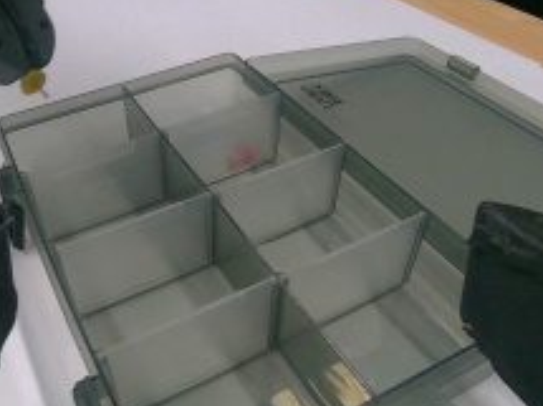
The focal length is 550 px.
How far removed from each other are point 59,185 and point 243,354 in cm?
10.8

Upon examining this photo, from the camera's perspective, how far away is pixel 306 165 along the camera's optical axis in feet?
0.769

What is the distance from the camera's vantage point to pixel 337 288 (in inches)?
8.27

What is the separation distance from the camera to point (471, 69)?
35.2cm

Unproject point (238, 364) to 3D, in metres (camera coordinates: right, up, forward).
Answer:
(-0.013, -0.060, 0.205)

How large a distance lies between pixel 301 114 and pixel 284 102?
14 mm

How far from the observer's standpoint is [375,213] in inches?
10.11

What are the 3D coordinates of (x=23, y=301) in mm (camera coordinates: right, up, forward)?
(-104, -42, 219)

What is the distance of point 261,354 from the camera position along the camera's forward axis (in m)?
0.208

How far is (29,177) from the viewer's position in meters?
0.224

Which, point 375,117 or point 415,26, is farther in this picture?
point 415,26

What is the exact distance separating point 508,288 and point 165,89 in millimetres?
225

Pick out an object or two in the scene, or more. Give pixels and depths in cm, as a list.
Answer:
- yellow pushpin (31, 81): 16.2 cm
- organizer box (183, 258): 22.7 cm

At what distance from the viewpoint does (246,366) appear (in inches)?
8.04

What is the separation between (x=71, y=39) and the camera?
15.56 inches

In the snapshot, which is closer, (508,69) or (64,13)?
(508,69)

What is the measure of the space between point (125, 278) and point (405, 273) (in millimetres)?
113

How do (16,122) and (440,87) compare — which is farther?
(440,87)
